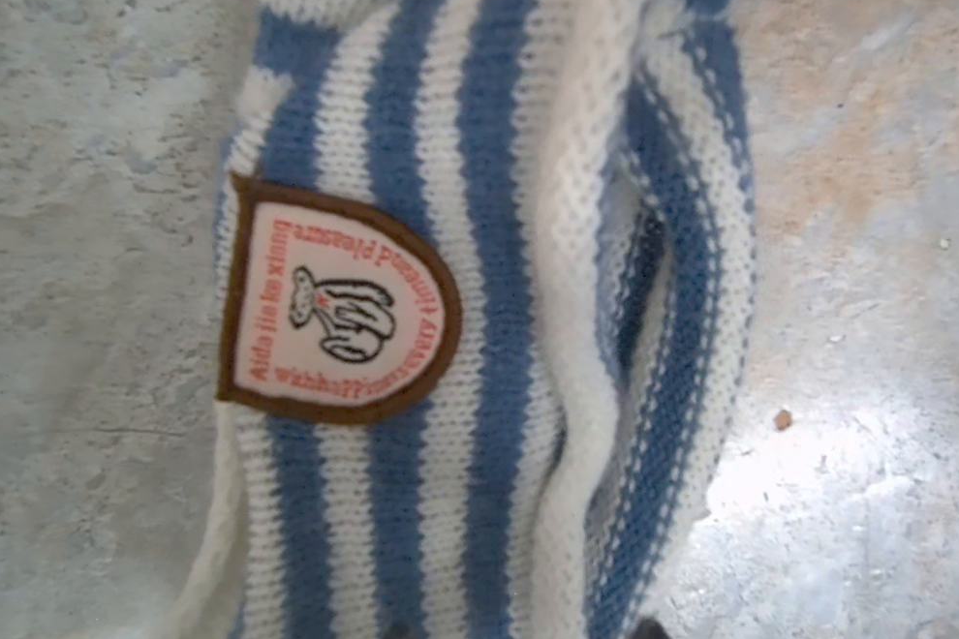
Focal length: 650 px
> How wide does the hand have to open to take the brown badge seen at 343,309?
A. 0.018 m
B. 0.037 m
B
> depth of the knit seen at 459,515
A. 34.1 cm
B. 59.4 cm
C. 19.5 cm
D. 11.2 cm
D
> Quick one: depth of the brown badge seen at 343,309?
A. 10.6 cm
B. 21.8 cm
A
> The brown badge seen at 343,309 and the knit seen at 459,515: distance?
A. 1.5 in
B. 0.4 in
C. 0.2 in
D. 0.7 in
A
